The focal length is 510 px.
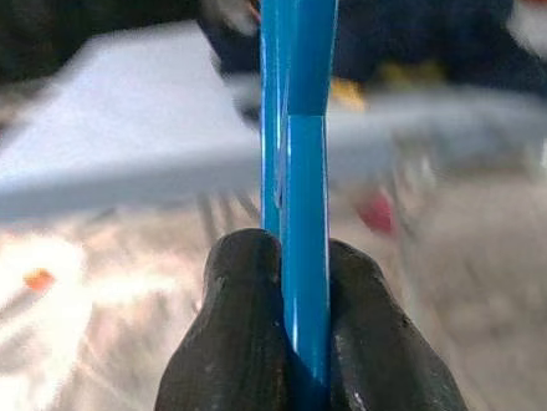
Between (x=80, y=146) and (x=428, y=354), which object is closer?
(x=428, y=354)

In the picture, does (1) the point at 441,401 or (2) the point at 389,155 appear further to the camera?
(2) the point at 389,155

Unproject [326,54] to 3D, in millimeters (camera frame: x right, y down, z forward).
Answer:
(8, -23, 78)

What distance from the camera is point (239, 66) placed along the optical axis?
0.594 metres

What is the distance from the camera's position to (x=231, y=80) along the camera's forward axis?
23.93 inches

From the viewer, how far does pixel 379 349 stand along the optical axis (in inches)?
2.49

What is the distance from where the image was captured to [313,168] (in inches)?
3.08

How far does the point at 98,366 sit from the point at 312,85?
4.127ft

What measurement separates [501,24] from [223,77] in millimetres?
304

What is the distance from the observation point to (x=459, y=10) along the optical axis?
18.78 inches

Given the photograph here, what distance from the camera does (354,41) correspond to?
0.476 meters

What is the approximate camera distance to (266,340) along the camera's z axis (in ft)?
0.206

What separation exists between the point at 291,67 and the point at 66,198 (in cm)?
37.1

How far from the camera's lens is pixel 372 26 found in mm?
476

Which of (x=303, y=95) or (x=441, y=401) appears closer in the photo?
(x=441, y=401)

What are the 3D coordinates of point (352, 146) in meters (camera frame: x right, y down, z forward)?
(0.065, -0.049, 0.422)

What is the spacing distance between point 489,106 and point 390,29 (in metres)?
0.113

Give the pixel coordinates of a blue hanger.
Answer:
(298, 77)
